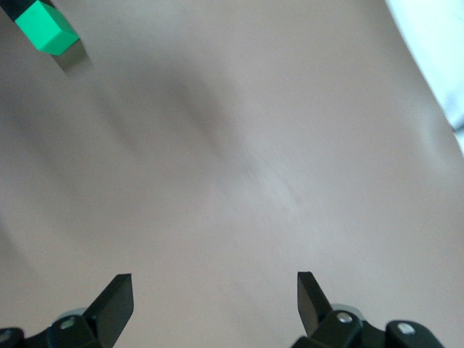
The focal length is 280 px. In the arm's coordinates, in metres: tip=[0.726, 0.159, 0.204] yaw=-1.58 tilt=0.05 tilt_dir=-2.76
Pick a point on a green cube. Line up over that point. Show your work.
Green cube: at (45, 27)
Where the gripper would land: (220, 196)
Error right in the picture ≈ -0.176 m
Error up in the picture ≈ 0.190 m
Picture right, in the arm's axes = (cos(yaw), sin(yaw)) = (cos(-1.58), sin(-1.58)) = (-0.009, -1.000)
Picture up, in the arm's axes = (-sin(yaw), cos(yaw)) = (1.000, -0.009)
Move = error right × picture right + error up × picture up = -0.176 × (-0.009, -1.000) + 0.190 × (1.000, -0.009) = (0.192, 0.174) m
Goal = tip + move = (0.726, 0.159) + (0.192, 0.174) = (0.918, 0.333) m
Distance to move = √(0.192² + 0.174²) = 0.259 m
Lined up before moving (within 0.02 m)? 0.259 ≥ 0.02, so no
